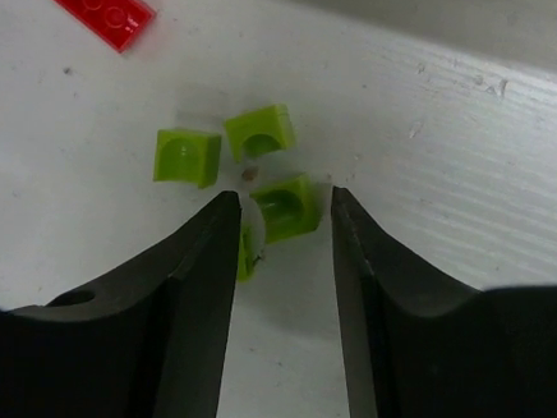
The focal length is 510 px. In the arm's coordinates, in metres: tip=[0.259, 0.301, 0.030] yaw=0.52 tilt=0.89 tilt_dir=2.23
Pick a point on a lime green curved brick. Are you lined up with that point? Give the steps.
Lime green curved brick: pixel (188, 154)
Going straight down, the gripper lands at: (285, 200)
Offset right in the image ≈ -0.029 m
Offset up in the image ≈ 0.014 m
Image right, in the arm's axes = (cos(yaw), sin(yaw)) = (cos(0.52), sin(0.52)) = (0.868, 0.497)
Image up, in the arm's axes = (-sin(yaw), cos(yaw)) = (-0.497, 0.868)
Move = offset right × image right + offset up × image up = -0.029 × (0.868, 0.497) + 0.014 × (-0.497, 0.868) = (-0.032, -0.002) m
Target = tip + move = (0.259, 0.301) + (-0.032, -0.002) = (0.227, 0.299) m
Length of the move = √((-0.032)² + (-0.002)²) = 0.032 m
Lined up (within 0.02 m)? 0.032 ≥ 0.02, so no
